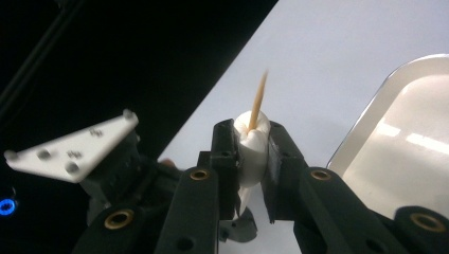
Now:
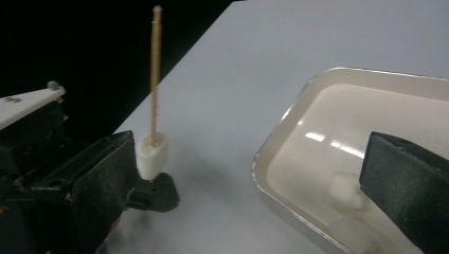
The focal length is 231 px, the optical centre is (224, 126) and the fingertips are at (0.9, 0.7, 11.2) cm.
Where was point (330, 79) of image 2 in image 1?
[421, 70]
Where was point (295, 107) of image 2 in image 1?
[379, 101]
